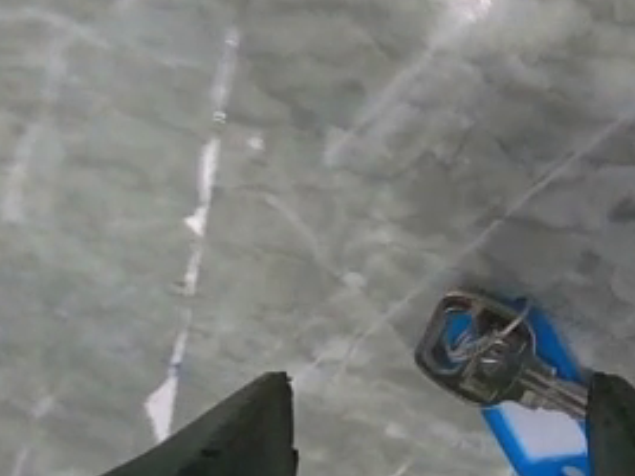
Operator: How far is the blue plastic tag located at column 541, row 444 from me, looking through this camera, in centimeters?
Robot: Looks like 17.9cm.
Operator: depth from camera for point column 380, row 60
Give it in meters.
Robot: 0.156m.
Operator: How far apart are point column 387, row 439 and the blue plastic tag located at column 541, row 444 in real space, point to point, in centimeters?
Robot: I get 3.5cm.
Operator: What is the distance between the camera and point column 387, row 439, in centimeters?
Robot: 19.8cm.
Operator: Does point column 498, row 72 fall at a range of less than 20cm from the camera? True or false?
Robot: True.
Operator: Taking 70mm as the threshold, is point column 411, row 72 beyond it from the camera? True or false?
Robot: True.
